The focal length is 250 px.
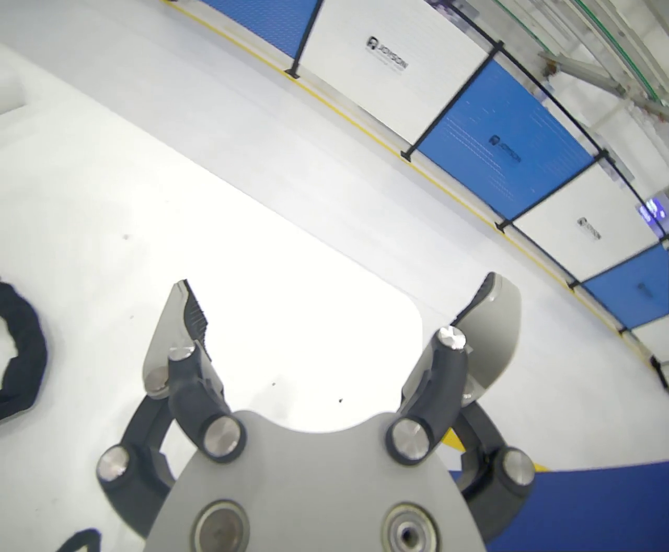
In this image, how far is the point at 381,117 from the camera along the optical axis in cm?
249.9

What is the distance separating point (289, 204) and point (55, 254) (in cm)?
122.9

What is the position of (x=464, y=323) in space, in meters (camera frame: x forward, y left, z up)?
(0.088, -0.052, -0.019)

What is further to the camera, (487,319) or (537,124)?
(537,124)

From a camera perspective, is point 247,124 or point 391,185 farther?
point 391,185

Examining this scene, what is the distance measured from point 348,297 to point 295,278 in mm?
97

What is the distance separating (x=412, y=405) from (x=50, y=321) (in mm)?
324

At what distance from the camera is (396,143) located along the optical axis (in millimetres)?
2618

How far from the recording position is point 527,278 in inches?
97.51

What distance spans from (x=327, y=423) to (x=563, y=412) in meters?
2.35

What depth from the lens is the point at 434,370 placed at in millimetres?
77

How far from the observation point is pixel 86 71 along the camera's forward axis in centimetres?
128.4

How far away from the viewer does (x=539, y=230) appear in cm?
277.7

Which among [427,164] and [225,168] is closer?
[225,168]

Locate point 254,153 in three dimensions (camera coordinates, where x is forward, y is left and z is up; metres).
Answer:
(1.533, 0.398, 0.714)

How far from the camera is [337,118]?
2359 mm

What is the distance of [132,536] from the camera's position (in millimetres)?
181

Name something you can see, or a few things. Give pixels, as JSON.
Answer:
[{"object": "lock", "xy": [20, 354]}]
